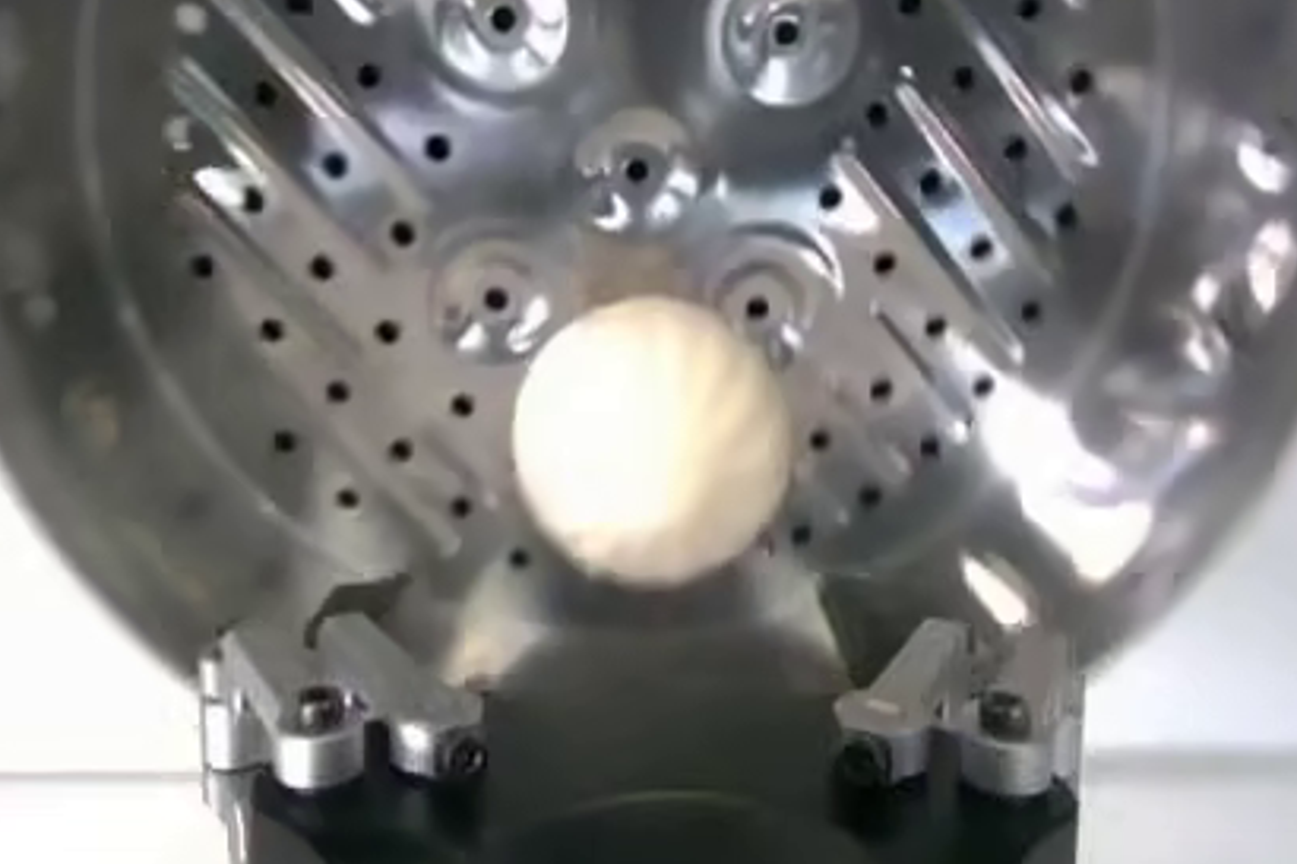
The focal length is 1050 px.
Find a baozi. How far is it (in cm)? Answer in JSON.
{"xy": [640, 435], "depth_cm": 26.9}
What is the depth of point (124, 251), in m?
0.278
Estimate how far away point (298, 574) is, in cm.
29.4
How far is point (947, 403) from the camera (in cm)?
30.5
